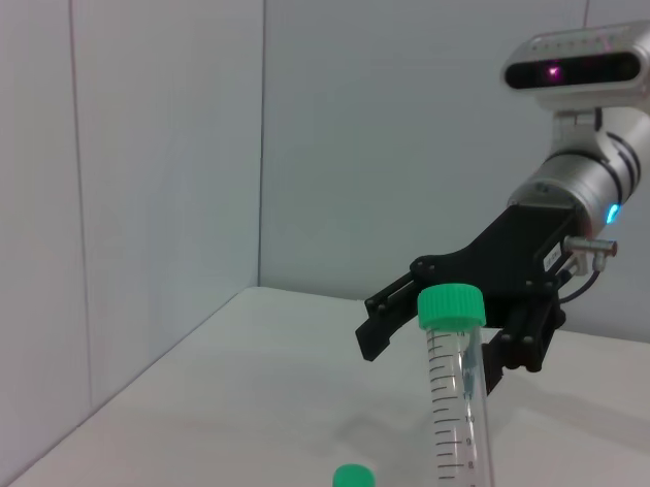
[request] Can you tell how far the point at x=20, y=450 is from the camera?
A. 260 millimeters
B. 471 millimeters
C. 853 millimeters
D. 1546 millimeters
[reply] B
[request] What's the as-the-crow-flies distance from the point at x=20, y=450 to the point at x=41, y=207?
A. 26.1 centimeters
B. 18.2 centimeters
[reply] B
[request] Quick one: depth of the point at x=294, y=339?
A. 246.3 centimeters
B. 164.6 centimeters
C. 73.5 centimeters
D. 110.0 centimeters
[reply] C
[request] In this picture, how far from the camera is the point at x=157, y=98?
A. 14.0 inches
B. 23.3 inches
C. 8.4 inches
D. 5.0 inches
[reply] B
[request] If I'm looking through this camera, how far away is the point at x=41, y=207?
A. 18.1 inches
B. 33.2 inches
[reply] A
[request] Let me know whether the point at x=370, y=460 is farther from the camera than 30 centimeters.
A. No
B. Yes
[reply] B
